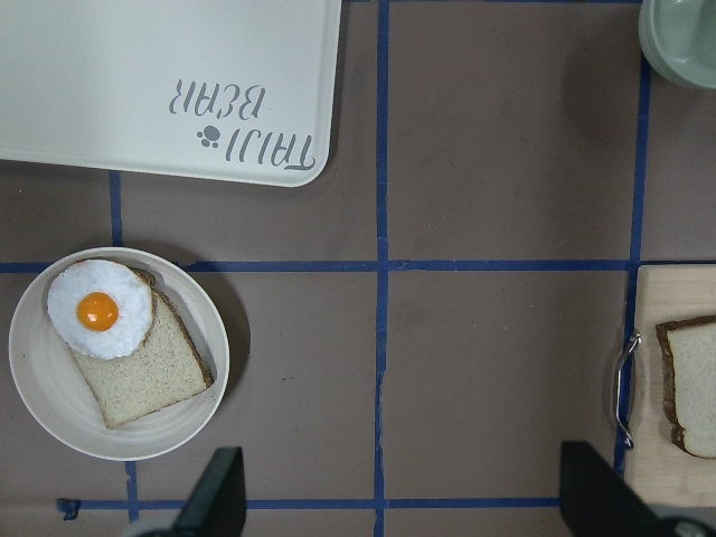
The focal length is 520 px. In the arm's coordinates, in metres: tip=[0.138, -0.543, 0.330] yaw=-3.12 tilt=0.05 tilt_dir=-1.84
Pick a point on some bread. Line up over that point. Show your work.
Bread: pixel (687, 341)
Where the gripper would land: (369, 306)
Gap right in the image ≈ 0.289 m
Gap up in the image ≈ -0.036 m
Image right, in the arm's axes = (cos(yaw), sin(yaw)) = (cos(-3.12), sin(-3.12)) = (-1.000, -0.022)
Image up, in the arm's axes = (-sin(yaw), cos(yaw)) = (0.022, -1.000)
Move = gap right × image right + gap up × image up = 0.289 × (-1.000, -0.022) + (-0.036) × (0.022, -1.000) = (-0.290, 0.030) m
Goal = tip + move = (0.138, -0.543) + (-0.290, 0.030) = (-0.152, -0.513) m
Distance to move = √((-0.290)² + 0.030²) = 0.292 m
Lined up before moving (within 0.02 m)? 0.292 ≥ 0.02, so no
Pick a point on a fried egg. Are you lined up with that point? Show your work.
Fried egg: pixel (101, 312)
Where the gripper would land: (369, 306)
Gap right in the image ≈ -0.236 m
Gap up in the image ≈ 0.004 m
Image right, in the arm's axes = (cos(yaw), sin(yaw)) = (cos(-3.12), sin(-3.12)) = (-1.000, -0.022)
Image up, in the arm's axes = (-sin(yaw), cos(yaw)) = (0.022, -1.000)
Move = gap right × image right + gap up × image up = -0.236 × (-1.000, -0.022) + 0.004 × (0.022, -1.000) = (0.236, 0.001) m
Goal = tip + move = (0.138, -0.543) + (0.236, 0.001) = (0.374, -0.542) m
Distance to move = √(0.236² + 0.001²) = 0.236 m
Lined up (within 0.02 m)? 0.236 ≥ 0.02, so no
